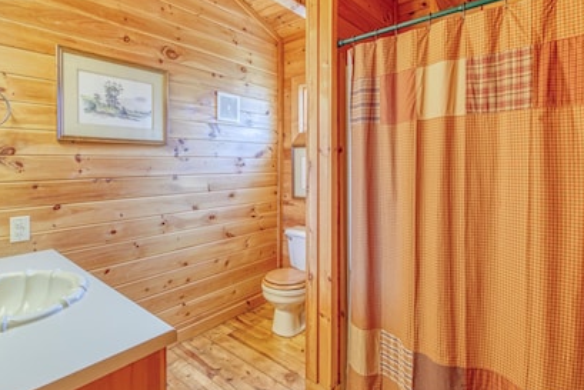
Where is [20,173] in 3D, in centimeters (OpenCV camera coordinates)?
(-129, -11, 144)

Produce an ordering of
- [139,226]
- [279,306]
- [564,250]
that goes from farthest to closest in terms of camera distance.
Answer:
[279,306], [139,226], [564,250]

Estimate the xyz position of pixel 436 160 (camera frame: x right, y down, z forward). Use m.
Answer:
(0.54, -0.14, 1.30)

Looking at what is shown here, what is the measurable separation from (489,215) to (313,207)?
2.33 feet

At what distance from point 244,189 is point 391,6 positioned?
1.65 m

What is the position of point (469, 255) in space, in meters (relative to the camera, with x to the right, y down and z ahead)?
(0.64, 0.21, 1.29)

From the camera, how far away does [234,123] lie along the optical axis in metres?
2.46

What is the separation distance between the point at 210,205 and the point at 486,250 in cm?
169

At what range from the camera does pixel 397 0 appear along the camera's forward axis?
2.08m

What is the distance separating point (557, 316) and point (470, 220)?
0.36m

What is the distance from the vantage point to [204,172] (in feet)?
7.51

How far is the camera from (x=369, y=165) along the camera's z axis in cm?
149

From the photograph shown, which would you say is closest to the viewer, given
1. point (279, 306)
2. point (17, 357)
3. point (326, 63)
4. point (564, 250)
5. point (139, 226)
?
point (17, 357)

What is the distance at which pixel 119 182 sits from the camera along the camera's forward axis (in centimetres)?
182

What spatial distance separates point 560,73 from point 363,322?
1.19 m

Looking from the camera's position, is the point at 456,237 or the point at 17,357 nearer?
the point at 17,357

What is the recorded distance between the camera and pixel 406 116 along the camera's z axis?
136cm

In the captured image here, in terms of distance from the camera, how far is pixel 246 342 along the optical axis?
7.59 feet

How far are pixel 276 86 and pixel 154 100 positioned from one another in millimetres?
1196

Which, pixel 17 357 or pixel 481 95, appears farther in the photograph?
pixel 481 95

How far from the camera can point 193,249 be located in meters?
2.27

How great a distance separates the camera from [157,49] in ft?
6.24

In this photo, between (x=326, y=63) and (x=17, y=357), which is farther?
(x=326, y=63)
